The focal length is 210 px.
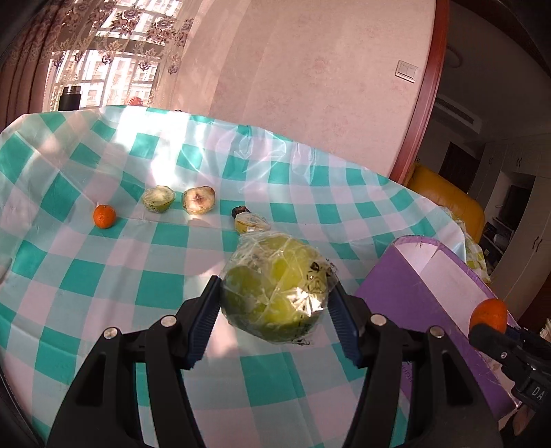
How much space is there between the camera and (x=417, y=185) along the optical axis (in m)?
1.199

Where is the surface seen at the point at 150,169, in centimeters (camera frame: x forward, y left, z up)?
(38.1, 26.1, 12.0)

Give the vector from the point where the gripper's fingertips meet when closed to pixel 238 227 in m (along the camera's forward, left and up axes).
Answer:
(0.213, 0.058, 0.033)

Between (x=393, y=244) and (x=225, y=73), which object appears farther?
(x=225, y=73)

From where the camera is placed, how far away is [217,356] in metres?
0.176

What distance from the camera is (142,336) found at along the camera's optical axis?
68 mm

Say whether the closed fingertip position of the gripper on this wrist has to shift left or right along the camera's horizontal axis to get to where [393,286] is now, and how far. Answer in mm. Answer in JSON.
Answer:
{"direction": "right", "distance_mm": 141}

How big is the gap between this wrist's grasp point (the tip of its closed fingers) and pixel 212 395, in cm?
12.7

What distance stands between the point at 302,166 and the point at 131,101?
718mm

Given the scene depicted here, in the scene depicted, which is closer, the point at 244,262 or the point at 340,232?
the point at 244,262

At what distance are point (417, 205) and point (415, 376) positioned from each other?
52.4 centimetres

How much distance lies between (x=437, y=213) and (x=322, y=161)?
330mm

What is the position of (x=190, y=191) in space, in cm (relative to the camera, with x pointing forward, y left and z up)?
(38.3, 16.0, 6.9)

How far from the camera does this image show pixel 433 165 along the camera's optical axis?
3.558 meters

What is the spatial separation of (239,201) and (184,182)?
0.129 m

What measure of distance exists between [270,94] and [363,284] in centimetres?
97.1

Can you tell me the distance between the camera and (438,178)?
114.5 cm

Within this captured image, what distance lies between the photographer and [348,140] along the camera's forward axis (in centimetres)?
79.2

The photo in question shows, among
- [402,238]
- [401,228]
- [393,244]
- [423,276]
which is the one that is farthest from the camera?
[401,228]

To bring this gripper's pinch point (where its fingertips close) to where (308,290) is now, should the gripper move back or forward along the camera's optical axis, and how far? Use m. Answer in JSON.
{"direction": "back", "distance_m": 0.041}

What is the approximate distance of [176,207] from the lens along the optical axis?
14.90 inches

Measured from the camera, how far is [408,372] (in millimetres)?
167

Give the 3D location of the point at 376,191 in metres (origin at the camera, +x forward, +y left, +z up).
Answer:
(0.556, -0.293, 0.102)

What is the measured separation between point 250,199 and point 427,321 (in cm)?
41.3

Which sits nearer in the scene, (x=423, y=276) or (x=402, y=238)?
(x=402, y=238)

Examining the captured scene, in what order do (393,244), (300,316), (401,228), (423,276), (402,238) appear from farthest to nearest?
(401,228) → (423,276) → (402,238) → (393,244) → (300,316)

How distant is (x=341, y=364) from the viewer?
20.0cm
